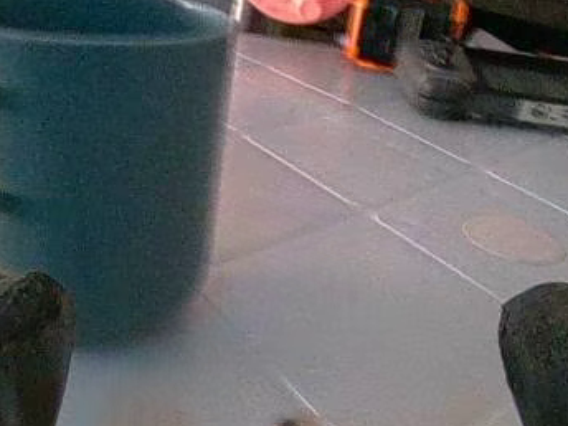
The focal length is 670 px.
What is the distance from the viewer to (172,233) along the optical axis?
16.7 cm

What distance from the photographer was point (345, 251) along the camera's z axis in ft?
0.882

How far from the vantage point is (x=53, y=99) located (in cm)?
13.9

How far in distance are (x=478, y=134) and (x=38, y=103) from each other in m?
0.342

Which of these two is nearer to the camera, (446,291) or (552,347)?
(552,347)

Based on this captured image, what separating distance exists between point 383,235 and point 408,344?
3.05 inches

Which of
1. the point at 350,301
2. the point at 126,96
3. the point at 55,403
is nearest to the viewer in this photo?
the point at 55,403

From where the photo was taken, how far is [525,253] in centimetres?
29.2

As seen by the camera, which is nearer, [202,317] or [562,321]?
[562,321]

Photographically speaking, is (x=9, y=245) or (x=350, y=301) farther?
(x=350, y=301)

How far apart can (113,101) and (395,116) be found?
0.325 m

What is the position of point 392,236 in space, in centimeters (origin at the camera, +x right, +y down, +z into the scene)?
(4.5, 1.0, 28.7)

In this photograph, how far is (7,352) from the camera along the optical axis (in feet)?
0.237

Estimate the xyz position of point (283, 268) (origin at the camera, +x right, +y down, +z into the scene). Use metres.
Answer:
(-0.001, 0.021, 0.249)

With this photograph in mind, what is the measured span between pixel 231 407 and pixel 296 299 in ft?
0.203

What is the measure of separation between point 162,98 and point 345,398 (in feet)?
0.318

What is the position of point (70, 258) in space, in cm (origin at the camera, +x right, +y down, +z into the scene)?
(-5.1, 1.1, 15.7)

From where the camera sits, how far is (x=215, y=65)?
15.7 cm

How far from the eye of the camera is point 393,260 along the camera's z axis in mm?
268

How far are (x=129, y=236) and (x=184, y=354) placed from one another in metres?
0.050

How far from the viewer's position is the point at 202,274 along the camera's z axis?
19.5 centimetres

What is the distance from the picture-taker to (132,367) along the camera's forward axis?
183 mm

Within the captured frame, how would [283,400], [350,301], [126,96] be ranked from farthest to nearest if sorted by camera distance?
[350,301] → [283,400] → [126,96]
